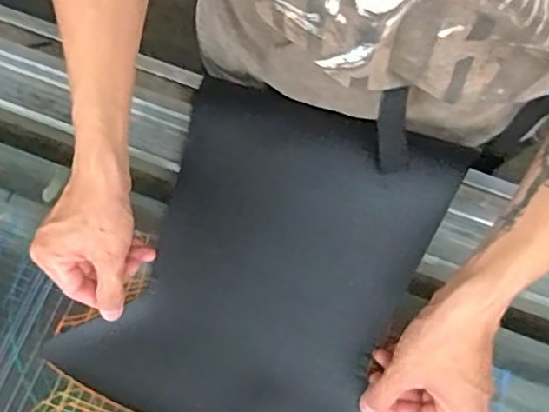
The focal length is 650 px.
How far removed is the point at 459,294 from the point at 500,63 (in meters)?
0.166

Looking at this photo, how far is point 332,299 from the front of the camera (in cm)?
57.4

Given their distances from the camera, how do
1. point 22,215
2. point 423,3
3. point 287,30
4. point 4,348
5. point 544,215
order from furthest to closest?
point 22,215, point 4,348, point 544,215, point 287,30, point 423,3

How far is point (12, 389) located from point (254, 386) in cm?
20.2

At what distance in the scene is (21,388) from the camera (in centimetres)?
52.2

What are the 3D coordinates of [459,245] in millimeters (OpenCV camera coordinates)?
(180, 39, 654)

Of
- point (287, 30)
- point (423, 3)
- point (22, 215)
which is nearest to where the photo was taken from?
point (423, 3)

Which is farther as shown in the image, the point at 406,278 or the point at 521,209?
the point at 406,278

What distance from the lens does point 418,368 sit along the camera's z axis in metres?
0.493

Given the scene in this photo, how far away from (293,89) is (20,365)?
0.338 meters

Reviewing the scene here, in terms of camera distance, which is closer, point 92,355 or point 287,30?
point 287,30

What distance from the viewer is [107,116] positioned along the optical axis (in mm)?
485

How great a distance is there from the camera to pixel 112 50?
471 mm

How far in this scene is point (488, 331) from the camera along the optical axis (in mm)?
489

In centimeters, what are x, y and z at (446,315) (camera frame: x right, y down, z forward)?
(12.4, 8.0, 48.2)

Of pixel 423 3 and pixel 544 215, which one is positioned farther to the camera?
pixel 544 215

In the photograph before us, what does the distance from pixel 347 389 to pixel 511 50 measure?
30.6 cm

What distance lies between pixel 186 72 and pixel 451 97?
282 millimetres

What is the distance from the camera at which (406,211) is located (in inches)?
22.87

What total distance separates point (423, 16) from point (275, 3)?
0.278 feet

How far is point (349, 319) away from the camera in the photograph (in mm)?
568

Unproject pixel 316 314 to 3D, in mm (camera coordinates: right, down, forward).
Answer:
(36, 94, 570)

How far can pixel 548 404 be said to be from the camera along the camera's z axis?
0.577 m
